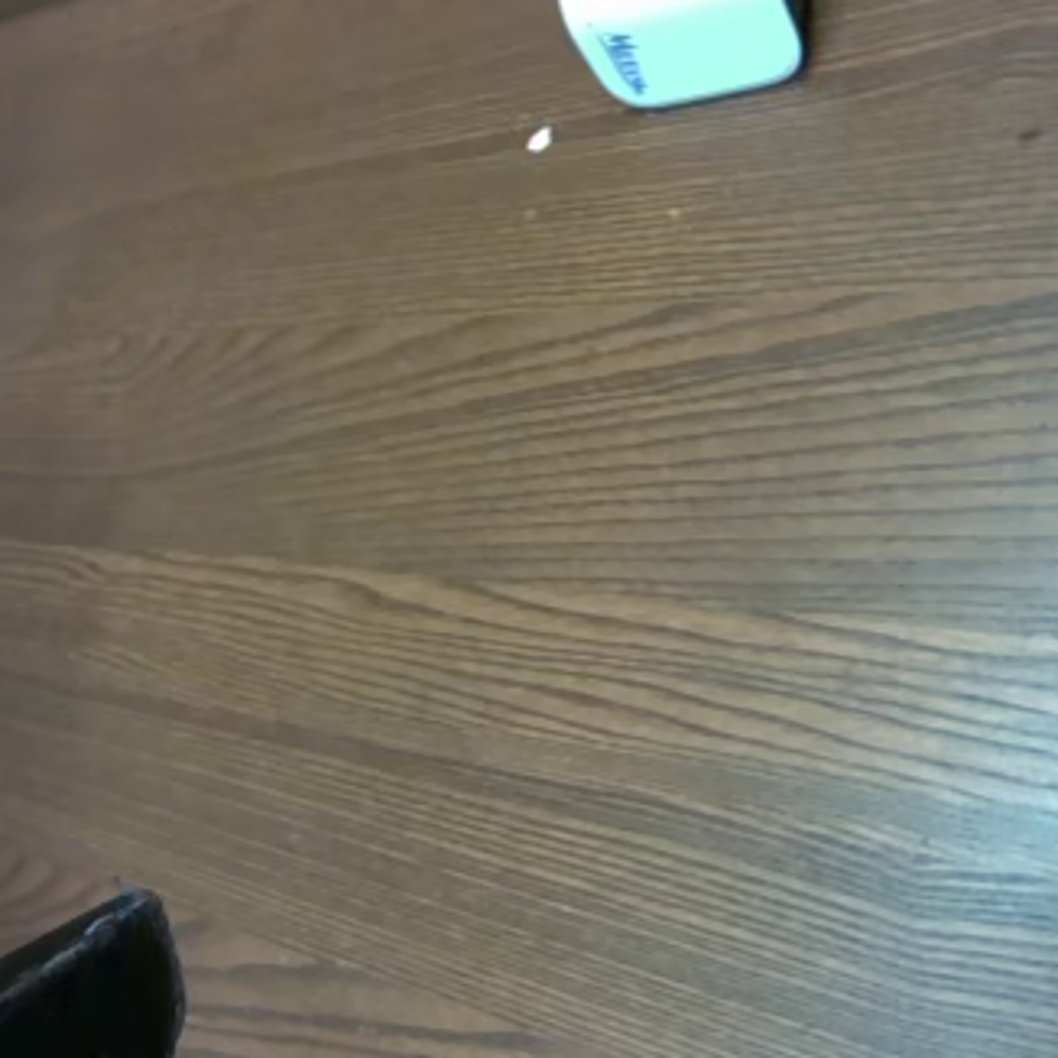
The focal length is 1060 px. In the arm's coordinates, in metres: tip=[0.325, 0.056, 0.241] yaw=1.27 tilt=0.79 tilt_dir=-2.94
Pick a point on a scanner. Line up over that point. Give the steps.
Scanner: at (676, 40)
Going straight down, the gripper lands at: (1049, 866)
Gap right in the picture ≈ -0.114 m
Gap up in the picture ≈ 0.310 m
Picture right, in the arm's axes = (cos(yaw), sin(yaw)) = (cos(1.27), sin(1.27)) = (0.296, 0.955)
Picture up, in the arm's axes = (-sin(yaw), cos(yaw)) = (-0.955, 0.296)
Move = gap right × picture right + gap up × picture up = -0.114 × (0.296, 0.955) + 0.310 × (-0.955, 0.296) = (-0.330, -0.017) m
New position = tip + move = (0.325, 0.056) + (-0.330, -0.017) = (-0.005, 0.039) m
Length of the move = √((-0.330)² + (-0.017)²) = 0.330 m
Lined up already (within 0.02 m)? 0.330 ≥ 0.02, so no
